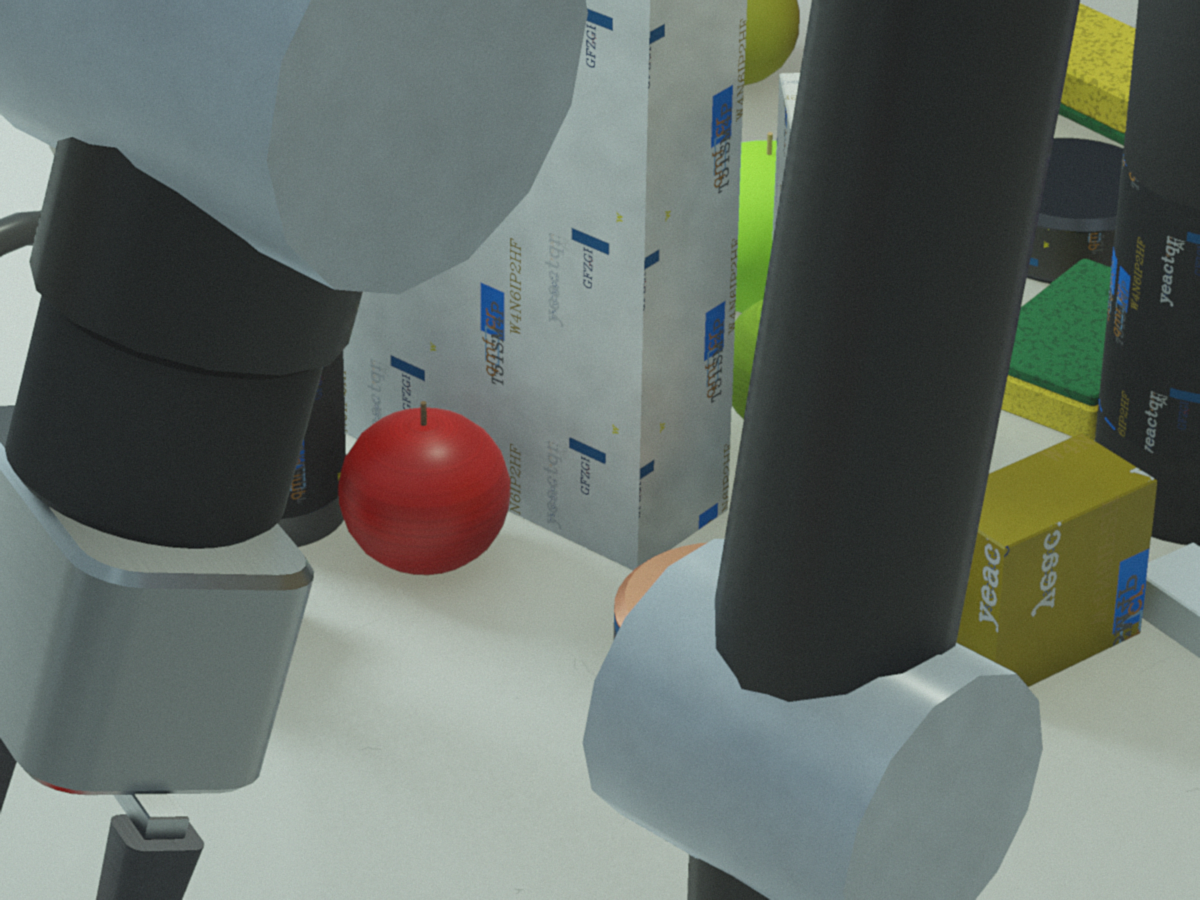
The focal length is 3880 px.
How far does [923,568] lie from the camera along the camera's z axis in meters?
1.106

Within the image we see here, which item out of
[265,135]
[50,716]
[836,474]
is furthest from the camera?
[836,474]

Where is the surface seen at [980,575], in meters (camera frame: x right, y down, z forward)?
(0.144, 0.047, 1.467)

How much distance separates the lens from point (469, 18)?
805 millimetres

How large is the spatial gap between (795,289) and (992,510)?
40.5 cm

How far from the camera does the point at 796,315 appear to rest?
1083 mm

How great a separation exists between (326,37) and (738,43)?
717mm

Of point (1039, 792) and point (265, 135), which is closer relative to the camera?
point (265, 135)

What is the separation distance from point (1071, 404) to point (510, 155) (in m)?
0.838

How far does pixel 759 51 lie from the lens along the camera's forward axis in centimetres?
188.2

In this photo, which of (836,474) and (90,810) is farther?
(90,810)

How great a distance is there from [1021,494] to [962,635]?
0.059 metres

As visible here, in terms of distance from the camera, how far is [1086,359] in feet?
5.433

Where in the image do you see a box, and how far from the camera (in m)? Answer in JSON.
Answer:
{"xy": [1059, 559], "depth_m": 1.473}

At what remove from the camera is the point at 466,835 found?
1.418m

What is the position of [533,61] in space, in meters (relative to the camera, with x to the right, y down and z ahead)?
(-0.014, -0.083, 0.826)

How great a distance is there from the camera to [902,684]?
1116 mm

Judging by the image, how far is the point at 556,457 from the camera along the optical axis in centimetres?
156.2
